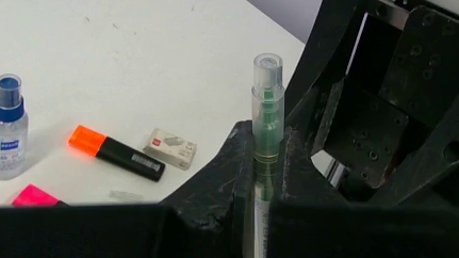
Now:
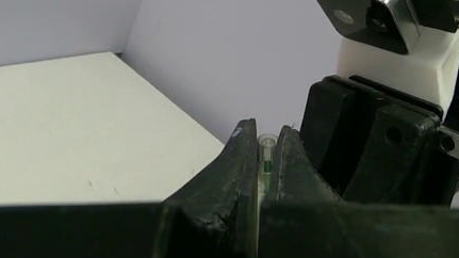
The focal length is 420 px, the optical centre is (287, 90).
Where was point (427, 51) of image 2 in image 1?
moved
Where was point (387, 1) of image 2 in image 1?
moved
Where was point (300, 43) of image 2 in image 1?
out of view
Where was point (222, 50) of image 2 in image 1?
out of view
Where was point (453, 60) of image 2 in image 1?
moved
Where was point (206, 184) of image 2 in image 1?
on the gripper
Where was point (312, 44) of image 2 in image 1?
out of view
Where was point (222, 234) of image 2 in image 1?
on the gripper
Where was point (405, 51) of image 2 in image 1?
moved
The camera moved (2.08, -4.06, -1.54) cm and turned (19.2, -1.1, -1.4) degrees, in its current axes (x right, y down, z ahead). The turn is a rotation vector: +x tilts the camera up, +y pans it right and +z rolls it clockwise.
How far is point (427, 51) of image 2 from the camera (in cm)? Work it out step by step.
Same point in image 1: it moved, so can't triangulate
Estimated depth ≈ 17.4 cm
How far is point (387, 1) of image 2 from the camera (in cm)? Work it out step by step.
Same point in image 1: it moved, so can't triangulate
Estimated depth ≈ 15.4 cm
